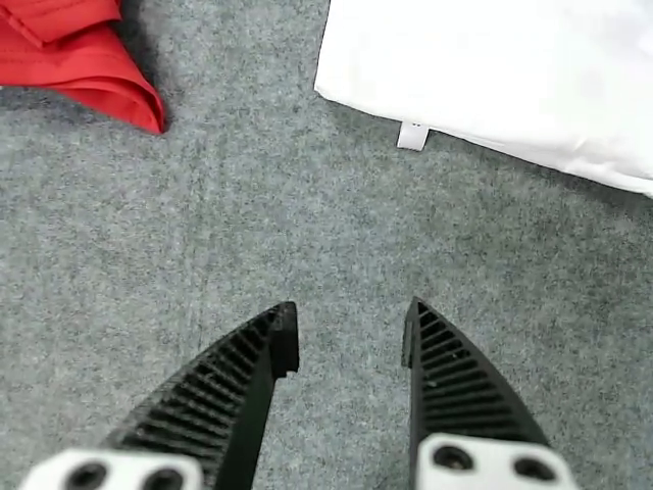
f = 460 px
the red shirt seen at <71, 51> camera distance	230 mm
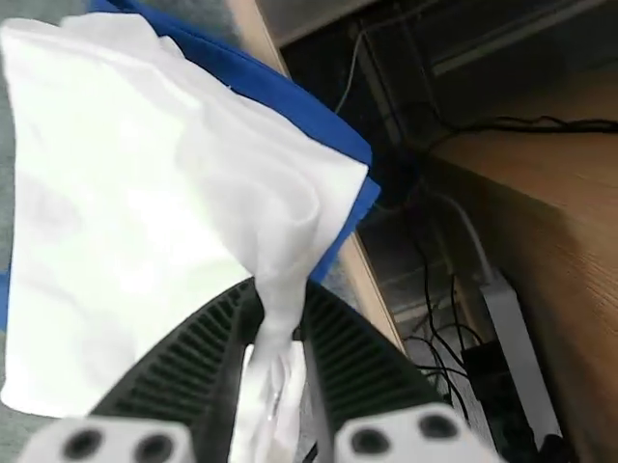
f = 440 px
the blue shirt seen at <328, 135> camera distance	198 mm
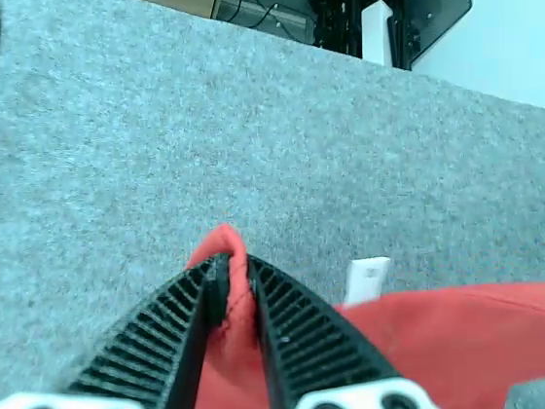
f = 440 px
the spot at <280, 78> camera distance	398 mm
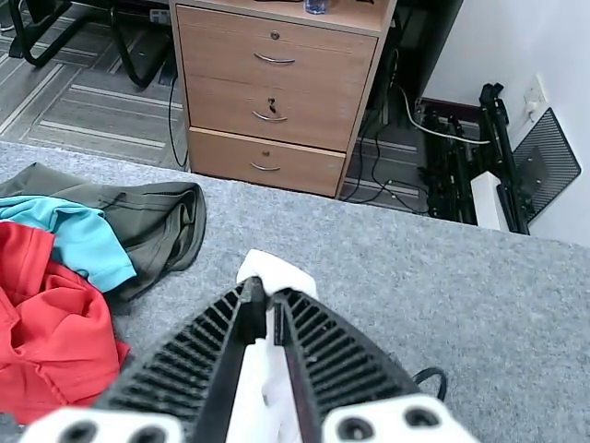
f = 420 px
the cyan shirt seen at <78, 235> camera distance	383 mm
